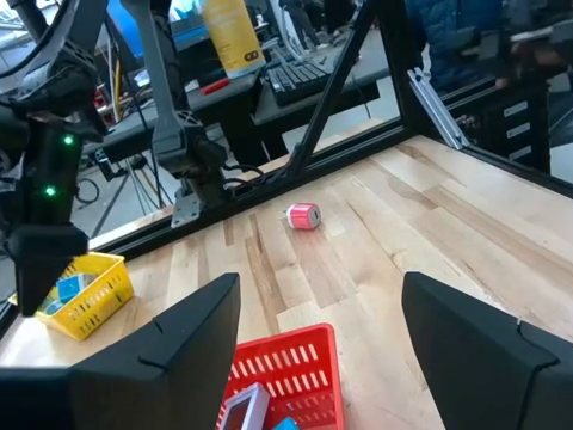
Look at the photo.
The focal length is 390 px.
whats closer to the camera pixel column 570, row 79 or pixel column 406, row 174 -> pixel column 406, row 174
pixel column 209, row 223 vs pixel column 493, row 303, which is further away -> pixel column 209, row 223
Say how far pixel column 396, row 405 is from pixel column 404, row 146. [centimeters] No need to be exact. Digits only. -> 46
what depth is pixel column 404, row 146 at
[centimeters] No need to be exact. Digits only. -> 63
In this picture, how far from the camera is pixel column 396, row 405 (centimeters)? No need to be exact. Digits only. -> 27
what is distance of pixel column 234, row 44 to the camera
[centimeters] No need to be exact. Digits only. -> 95
